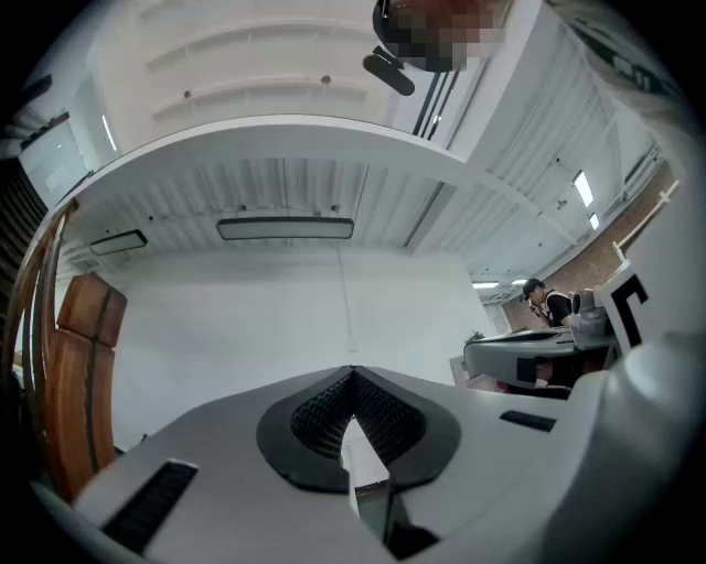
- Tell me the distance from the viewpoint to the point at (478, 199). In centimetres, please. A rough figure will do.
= 167
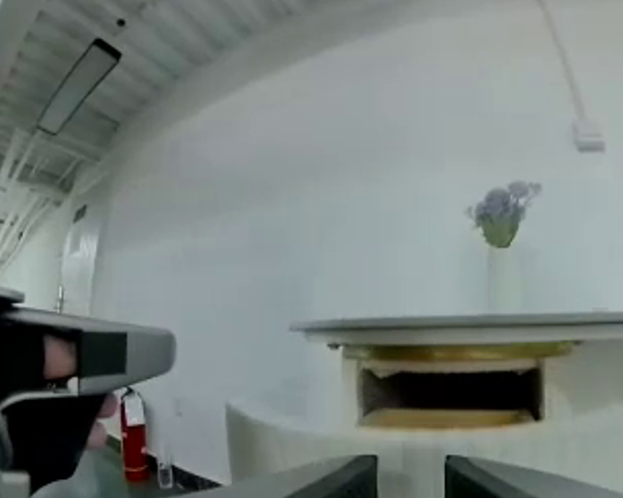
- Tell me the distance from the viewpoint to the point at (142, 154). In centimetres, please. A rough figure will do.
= 233
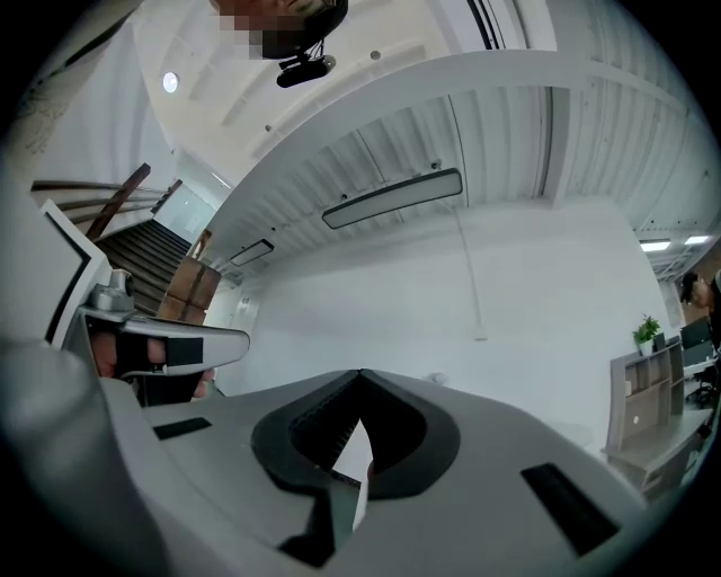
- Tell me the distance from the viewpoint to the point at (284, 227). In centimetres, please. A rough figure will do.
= 219
